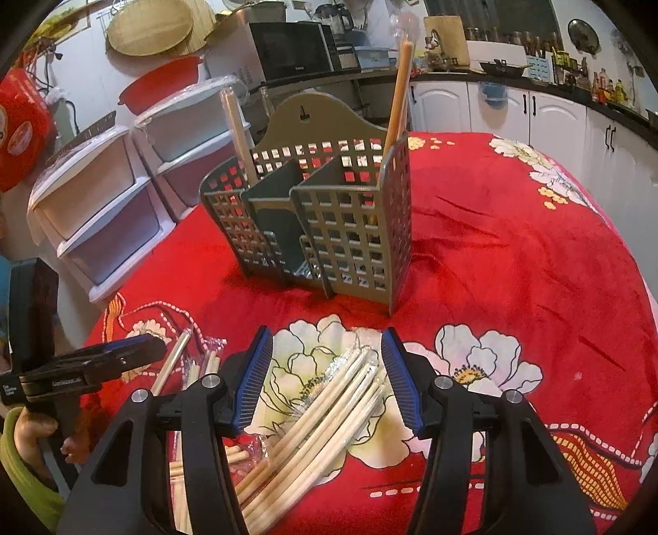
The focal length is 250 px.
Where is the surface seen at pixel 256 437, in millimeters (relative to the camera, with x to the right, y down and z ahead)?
(-48, 114, 140)

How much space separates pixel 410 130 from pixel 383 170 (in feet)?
5.775

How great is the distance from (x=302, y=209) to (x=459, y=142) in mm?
437

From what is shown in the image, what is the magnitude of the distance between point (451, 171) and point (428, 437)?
1.229 feet

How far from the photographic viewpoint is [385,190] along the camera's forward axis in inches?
5.25

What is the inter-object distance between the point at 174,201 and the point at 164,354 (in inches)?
24.89

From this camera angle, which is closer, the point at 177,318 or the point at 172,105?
the point at 177,318

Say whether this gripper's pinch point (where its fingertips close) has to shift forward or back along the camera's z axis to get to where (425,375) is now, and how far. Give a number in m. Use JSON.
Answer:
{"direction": "back", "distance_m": 0.048}

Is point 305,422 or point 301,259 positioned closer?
point 305,422

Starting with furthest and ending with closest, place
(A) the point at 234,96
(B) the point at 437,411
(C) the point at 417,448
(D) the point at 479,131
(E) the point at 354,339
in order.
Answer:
(D) the point at 479,131, (A) the point at 234,96, (E) the point at 354,339, (C) the point at 417,448, (B) the point at 437,411

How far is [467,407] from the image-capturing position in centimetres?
6.0

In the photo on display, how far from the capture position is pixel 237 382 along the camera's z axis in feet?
0.254

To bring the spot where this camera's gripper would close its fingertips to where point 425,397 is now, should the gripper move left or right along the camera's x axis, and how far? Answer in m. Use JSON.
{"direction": "right", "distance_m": 0.031}

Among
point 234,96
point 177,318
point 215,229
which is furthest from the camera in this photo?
point 215,229

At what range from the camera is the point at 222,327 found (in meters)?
0.224

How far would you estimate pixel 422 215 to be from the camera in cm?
26.4

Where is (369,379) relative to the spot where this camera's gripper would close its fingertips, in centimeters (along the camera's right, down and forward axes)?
(2.8, 3.7, 2.9)

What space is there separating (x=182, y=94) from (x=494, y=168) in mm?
740

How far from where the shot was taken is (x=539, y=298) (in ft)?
0.505

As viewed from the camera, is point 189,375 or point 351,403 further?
point 189,375

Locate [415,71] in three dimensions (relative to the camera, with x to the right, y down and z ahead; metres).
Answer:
(0.580, -1.288, 1.188)

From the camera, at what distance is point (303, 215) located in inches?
6.66

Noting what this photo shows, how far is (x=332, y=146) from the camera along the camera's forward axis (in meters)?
0.197

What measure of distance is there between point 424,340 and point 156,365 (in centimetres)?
25.0

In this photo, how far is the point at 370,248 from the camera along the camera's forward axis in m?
0.165

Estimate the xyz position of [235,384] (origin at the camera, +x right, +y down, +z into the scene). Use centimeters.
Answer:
(-3.1, 3.9, 7.7)

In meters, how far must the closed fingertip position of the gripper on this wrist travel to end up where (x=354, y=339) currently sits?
0.061
